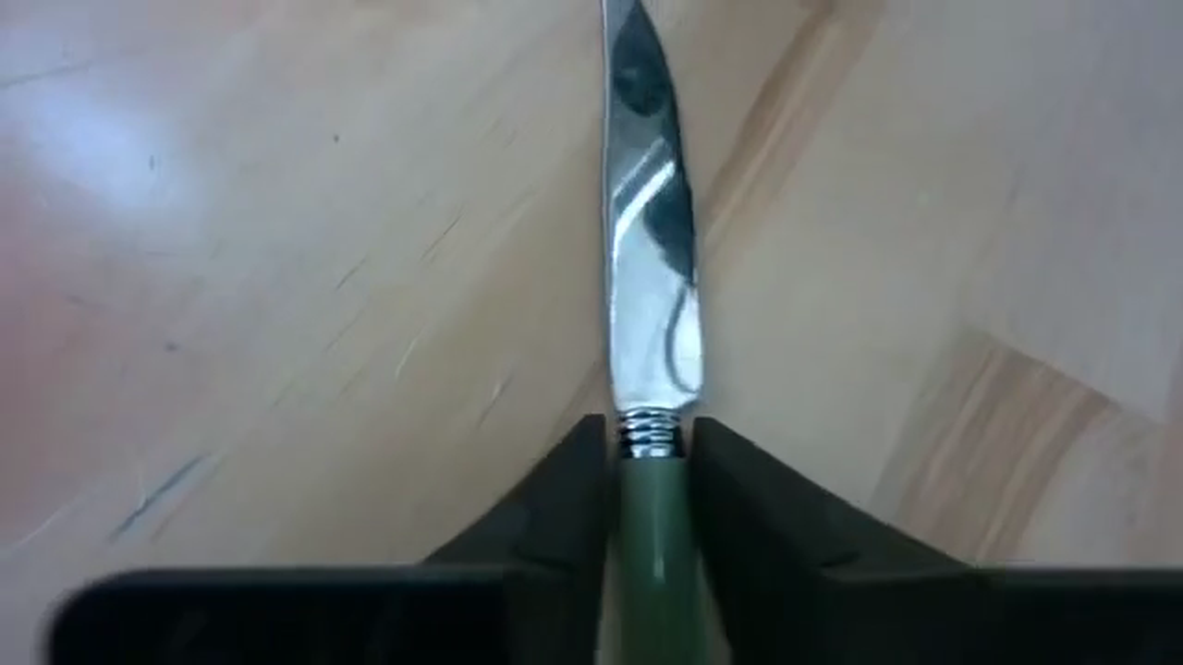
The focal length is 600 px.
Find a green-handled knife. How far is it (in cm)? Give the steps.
Location: (651, 398)
Endpoints: (606, 334), (700, 330)
Size in pixels = sqrt((700 - 606)^2 + (334 - 330)^2) = 94 px
Physical size ≈ 1.5 cm
Depth = focal length * physical size / size in pixels = 600 * 1.5 / 94 = 9.6 cm
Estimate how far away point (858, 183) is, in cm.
11.5
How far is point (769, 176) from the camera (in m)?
0.12
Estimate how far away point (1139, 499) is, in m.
0.10
